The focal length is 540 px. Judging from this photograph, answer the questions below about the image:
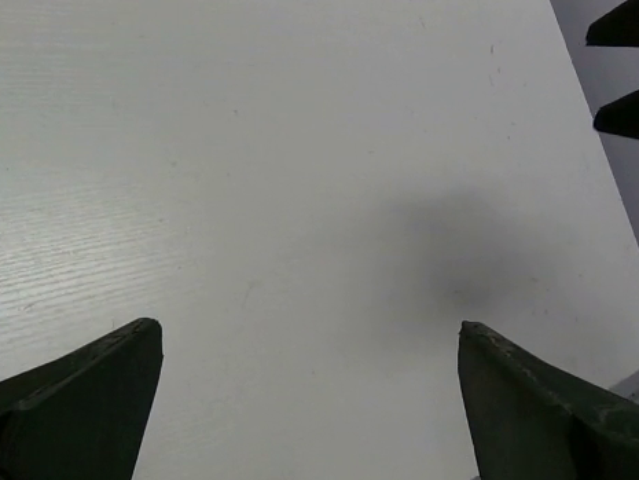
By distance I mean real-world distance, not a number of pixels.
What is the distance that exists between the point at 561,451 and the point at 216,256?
1.059 feet

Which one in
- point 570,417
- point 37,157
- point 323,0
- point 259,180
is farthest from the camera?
point 323,0

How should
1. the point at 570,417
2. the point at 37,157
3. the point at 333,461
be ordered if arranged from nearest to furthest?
the point at 570,417 < the point at 37,157 < the point at 333,461

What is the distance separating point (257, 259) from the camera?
0.40 m

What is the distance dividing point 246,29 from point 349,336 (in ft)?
0.86

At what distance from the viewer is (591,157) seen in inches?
26.95

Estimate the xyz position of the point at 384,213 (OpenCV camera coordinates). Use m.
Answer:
(0.057, -0.022, 0.475)

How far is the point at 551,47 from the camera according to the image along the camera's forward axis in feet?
2.31

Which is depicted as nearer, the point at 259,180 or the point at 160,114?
the point at 160,114

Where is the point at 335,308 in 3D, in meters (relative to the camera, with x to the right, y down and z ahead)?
(0.013, 0.054, 0.422)

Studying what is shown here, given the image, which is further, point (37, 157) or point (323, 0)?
point (323, 0)

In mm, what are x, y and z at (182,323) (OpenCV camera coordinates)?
(-91, 56, 357)

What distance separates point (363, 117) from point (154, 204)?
0.21 m

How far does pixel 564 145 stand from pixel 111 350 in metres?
0.66

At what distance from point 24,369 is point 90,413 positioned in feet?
0.77

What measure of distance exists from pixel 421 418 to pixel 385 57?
1.110ft

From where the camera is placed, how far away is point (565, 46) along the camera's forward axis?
725 millimetres

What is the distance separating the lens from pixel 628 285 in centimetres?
65.3

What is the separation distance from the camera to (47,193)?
33.6 centimetres

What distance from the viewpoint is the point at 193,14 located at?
42.9cm

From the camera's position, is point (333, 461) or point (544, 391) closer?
point (544, 391)

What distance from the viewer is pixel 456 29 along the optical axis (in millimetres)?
605

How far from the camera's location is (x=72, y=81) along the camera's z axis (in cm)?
36.4
